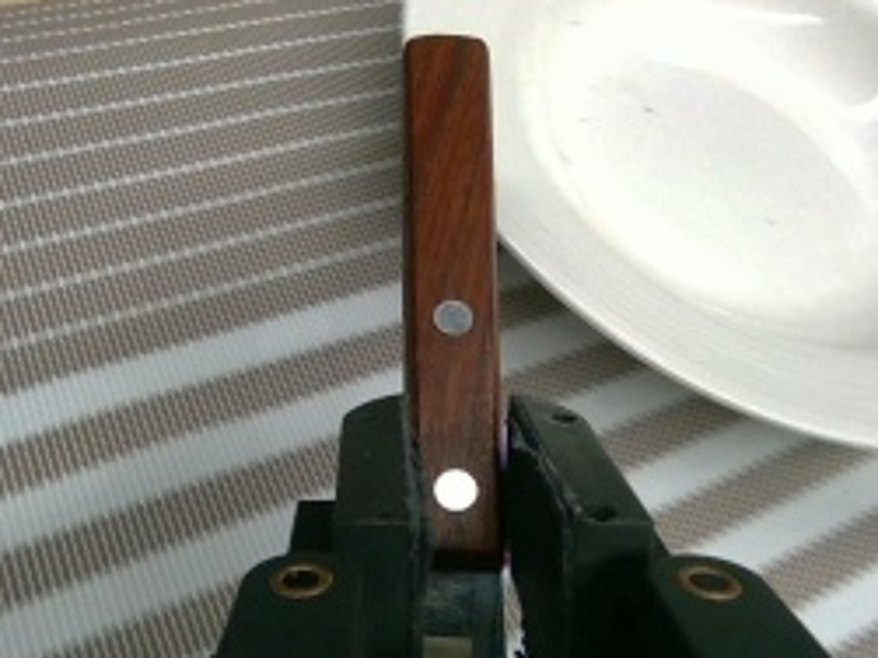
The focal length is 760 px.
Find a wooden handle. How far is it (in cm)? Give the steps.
Position in the image: (449, 320)
Endpoints: (403, 304), (494, 301)
Apparent span = sqrt((494 - 403)^2 + (304 - 301)^2) = 91 px
Actual span: about 1.1 cm
Distance from the camera = focal length * actual span / apparent span = 760 * 1.1 / 91 = 9.2 cm
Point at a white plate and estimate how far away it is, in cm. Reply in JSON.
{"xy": [816, 194], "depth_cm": 22.8}
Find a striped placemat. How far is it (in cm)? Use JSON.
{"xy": [117, 155], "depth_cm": 19.6}
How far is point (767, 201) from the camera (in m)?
0.222
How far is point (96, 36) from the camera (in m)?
0.214
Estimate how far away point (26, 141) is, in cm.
19.3
